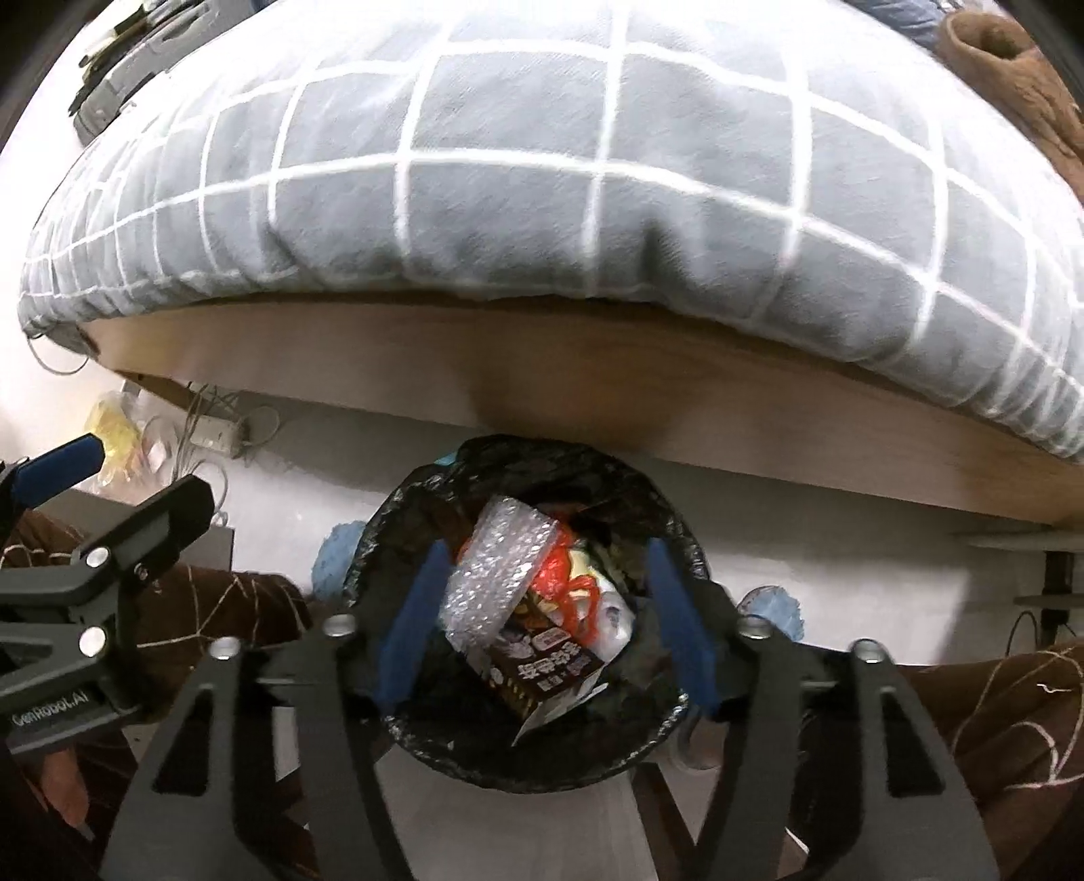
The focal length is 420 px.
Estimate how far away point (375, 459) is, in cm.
57.5
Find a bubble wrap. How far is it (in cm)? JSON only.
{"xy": [513, 537], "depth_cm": 36.6}
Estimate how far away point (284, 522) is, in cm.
55.4
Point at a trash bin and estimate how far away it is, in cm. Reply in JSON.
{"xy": [453, 723], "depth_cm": 28.1}
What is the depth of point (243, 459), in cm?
58.7
